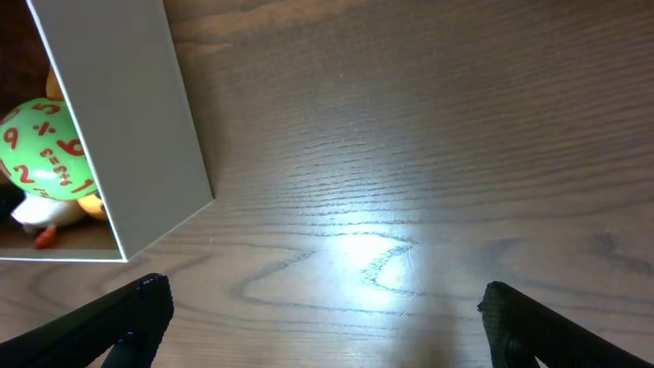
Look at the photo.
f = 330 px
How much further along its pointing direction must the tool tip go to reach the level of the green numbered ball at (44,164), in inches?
3.9 in along the approach axis.
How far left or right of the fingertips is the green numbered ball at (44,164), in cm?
Roughly 15.7 cm left for the green numbered ball at (44,164).
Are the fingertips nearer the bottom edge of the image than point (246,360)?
No.
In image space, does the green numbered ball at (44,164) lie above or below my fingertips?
The green numbered ball at (44,164) appears above the fingertips in the picture.
